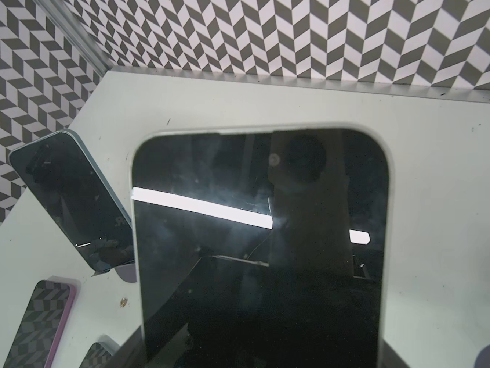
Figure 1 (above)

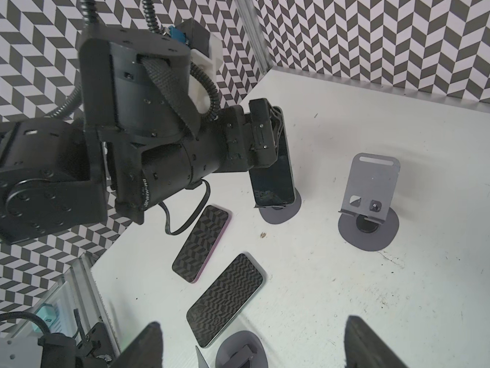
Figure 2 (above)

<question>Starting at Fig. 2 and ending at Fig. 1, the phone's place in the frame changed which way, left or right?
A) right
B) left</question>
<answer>B</answer>
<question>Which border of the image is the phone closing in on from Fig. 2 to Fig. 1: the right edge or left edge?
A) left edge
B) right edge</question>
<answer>A</answer>
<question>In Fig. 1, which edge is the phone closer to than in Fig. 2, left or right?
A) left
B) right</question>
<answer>A</answer>
